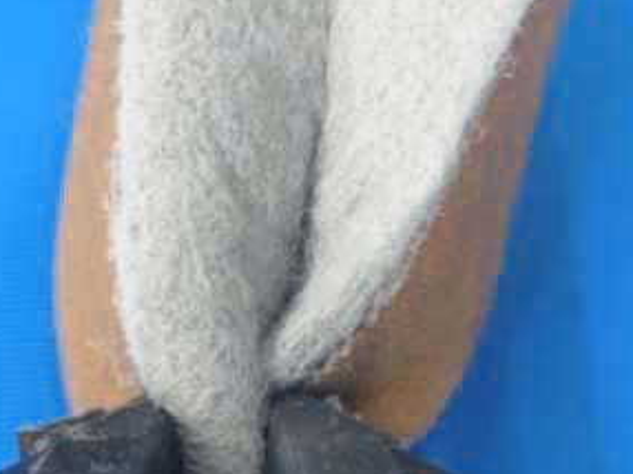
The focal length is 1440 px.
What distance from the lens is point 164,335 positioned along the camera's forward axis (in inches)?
5.73

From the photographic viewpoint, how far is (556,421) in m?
0.173

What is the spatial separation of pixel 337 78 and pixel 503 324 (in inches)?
1.50

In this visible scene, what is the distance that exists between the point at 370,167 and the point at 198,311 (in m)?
0.025

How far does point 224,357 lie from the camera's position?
0.147 meters

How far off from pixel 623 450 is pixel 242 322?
0.053 meters

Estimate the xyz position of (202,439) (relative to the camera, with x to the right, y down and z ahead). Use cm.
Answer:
(-1.2, 2.1, 14.8)

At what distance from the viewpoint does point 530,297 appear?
176 millimetres

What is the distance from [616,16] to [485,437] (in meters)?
0.055

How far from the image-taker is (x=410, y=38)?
0.157 metres

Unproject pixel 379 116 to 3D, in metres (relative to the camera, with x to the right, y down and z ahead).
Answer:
(0.007, -0.013, 0.157)

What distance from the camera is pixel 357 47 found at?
0.520 ft

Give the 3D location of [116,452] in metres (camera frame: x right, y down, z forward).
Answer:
(-0.018, 0.019, 0.124)

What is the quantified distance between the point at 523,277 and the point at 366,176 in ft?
0.100

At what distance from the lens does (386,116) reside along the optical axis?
157 mm

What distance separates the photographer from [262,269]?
15.4cm

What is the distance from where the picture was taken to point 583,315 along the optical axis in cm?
17.6

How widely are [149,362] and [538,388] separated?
52 mm
